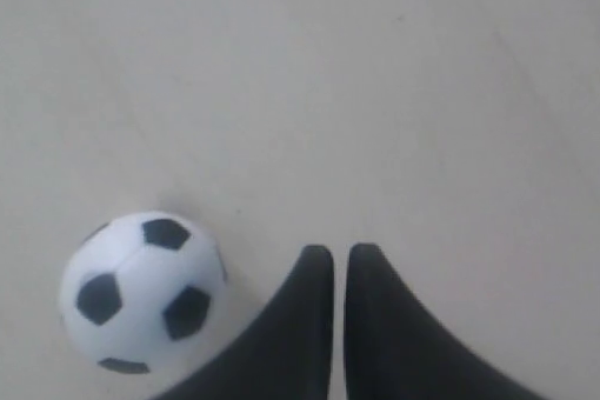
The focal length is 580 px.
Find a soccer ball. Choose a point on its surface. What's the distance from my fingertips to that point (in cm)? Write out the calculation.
Where the fingertips would meet: pixel (349, 315), depth ≈ 12.0 cm
Soccer ball: pixel (144, 284), depth ≈ 11.6 cm
Forward = object depth − fingertip depth = 11.6 − 12.0 = -0.4 cm
Right of the fingertips ≈ -4.1 cm
Down from the fingertips ≈ -0.7 cm
Distance = √(forward² + right² + down²) = √((-0.4)² + (-4.1)² + (-0.7)²) = 4.2 cm
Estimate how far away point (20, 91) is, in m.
0.139
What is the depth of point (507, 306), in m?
0.144
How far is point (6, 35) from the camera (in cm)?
13.5
